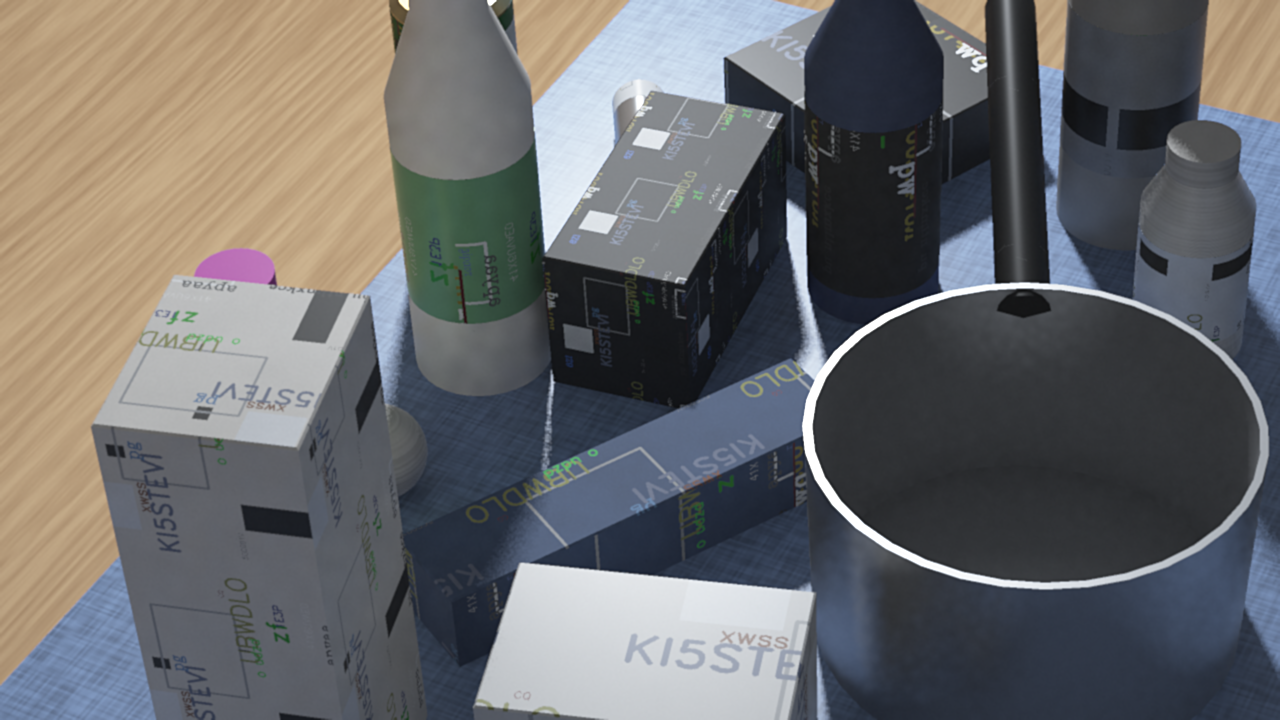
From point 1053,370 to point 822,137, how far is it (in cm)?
14.5

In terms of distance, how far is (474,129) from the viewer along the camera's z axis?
3.810 feet

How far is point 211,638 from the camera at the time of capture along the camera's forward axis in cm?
98.4

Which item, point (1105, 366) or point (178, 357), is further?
point (1105, 366)

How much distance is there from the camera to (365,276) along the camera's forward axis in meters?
2.464

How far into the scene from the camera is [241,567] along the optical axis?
958 mm

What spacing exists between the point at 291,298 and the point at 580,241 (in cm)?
25.9

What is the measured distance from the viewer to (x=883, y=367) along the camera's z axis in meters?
1.139

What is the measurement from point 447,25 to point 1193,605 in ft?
1.198

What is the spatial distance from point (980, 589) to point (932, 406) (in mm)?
162

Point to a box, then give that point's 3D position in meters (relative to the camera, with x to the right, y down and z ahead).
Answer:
[617, 506], at (-0.009, 0.057, 1.138)

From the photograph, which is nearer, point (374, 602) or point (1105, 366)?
point (374, 602)

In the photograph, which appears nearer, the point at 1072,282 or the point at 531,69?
the point at 1072,282

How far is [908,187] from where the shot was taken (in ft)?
4.034

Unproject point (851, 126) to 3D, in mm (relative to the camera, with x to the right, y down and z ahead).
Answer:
(88, -97, 1208)

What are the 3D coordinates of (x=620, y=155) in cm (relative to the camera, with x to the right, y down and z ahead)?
(-0.8, -8.8, 126.2)

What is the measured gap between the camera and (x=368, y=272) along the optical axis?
8.096ft

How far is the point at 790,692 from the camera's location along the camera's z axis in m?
1.019
